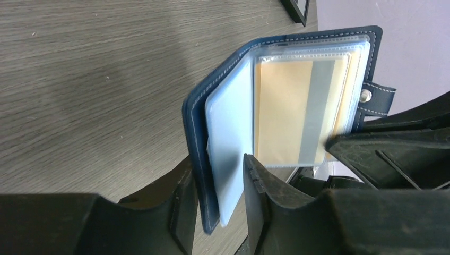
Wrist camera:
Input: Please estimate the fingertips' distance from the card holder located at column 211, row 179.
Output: Approximately 0.031 m.
